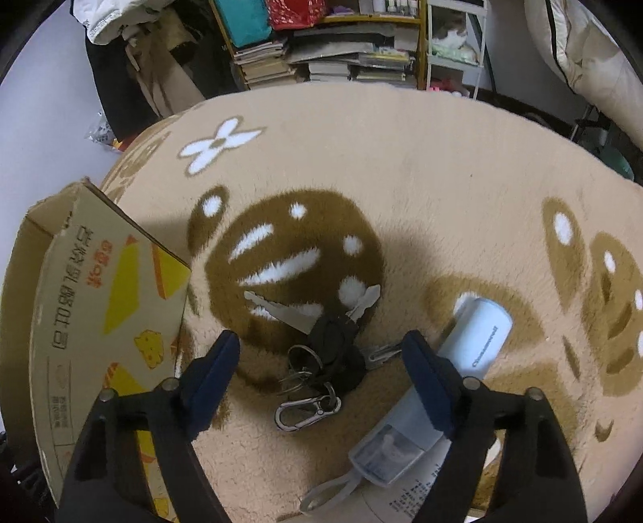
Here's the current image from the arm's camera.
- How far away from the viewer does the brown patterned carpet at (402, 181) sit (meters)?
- Roughly 0.171 metres from the viewpoint.
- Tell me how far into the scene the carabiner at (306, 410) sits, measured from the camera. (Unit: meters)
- That's 0.122 metres.
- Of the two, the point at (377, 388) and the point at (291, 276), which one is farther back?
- My answer is the point at (291, 276).
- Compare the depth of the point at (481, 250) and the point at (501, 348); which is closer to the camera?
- The point at (501, 348) is nearer.
